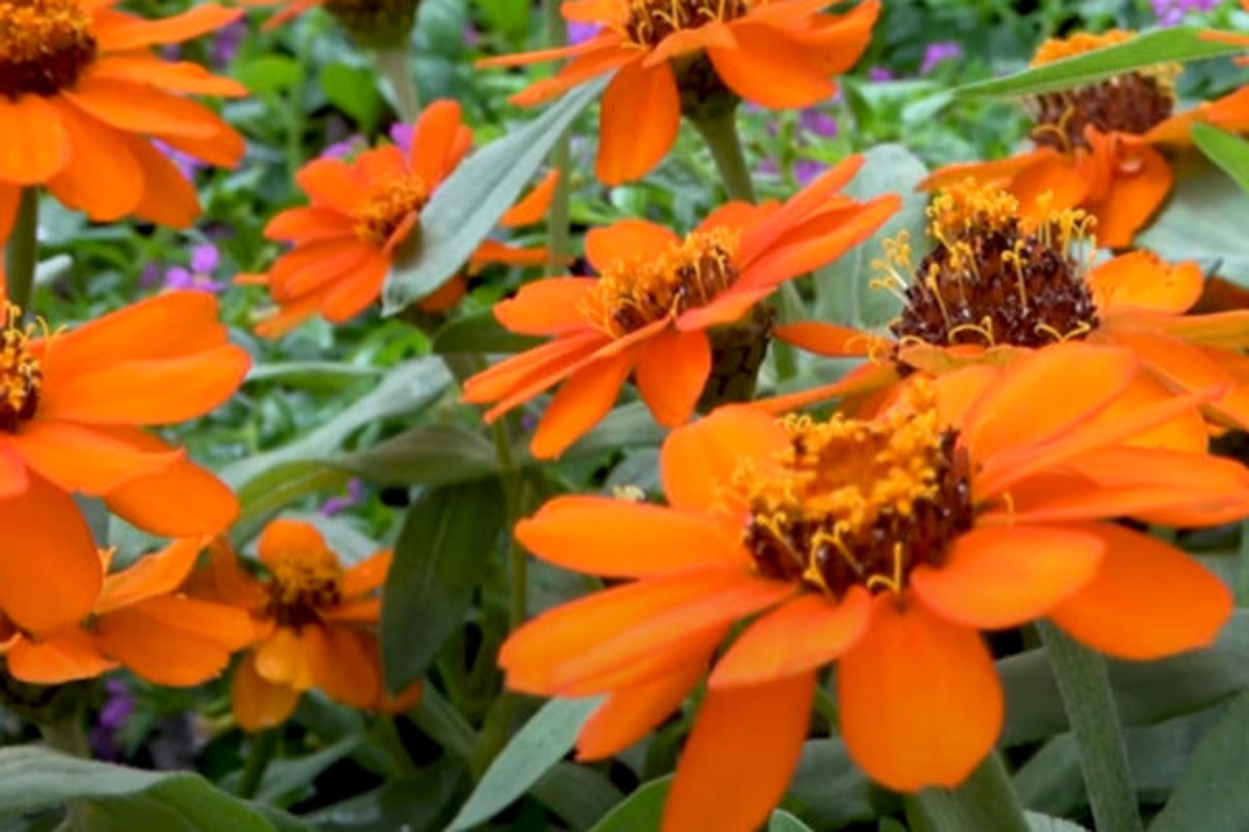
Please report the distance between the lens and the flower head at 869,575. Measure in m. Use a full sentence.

As far as I can tell, the flower head at 869,575 is 0.247 meters from the camera.

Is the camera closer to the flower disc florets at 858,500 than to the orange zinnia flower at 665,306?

Yep.

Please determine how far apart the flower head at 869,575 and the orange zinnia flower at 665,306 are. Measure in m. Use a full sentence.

distance from the flower head at 869,575 to the orange zinnia flower at 665,306 is roughly 0.087 meters

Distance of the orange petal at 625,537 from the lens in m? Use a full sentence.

The camera sees the orange petal at 625,537 at a depth of 0.252 meters.

